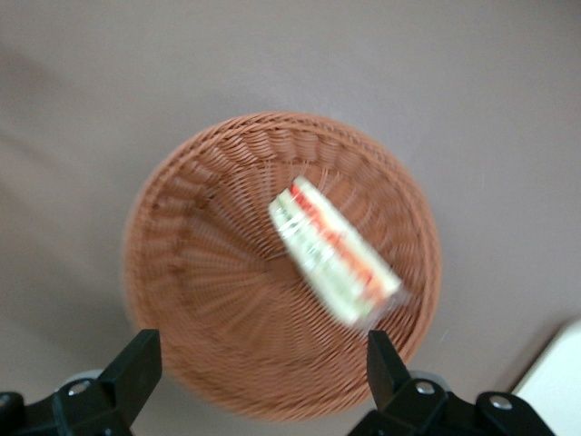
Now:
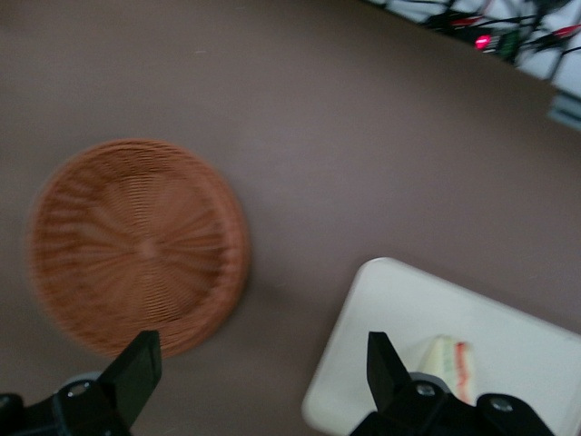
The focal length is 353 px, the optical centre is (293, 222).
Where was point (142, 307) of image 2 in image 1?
[262, 341]
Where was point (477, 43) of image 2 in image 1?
out of view
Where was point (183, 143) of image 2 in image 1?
[352, 125]
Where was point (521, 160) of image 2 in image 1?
out of view
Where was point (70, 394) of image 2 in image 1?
on the gripper
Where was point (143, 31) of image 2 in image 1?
out of view
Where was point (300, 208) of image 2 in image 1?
[495, 243]
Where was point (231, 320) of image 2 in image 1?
hidden
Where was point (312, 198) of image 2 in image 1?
[516, 232]
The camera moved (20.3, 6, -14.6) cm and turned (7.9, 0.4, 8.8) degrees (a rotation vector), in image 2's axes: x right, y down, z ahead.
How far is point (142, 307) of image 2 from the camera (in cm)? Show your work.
Match in image 1: (262, 341)
Lens distortion: small
Corrected for the turn = (262, 341) rotated by (-7.9, -0.4, -8.8) degrees = (281, 402)
Disparity in x = 281 - 142 = 139 px
Pixels from centre = 281 - 293 = -12 px
Depth = (focal length * move right - pixels from centre * move ahead) / disparity = (353 * 20.3 - (-12) * (-14.6)) / 139 = (7165.9 - 175.2) / 139 = 6990.7 / 139 = 50.3 cm
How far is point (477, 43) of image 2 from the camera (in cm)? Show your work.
Match in image 1: out of view, so can't triangulate
Depth by eye: about 49.5 cm
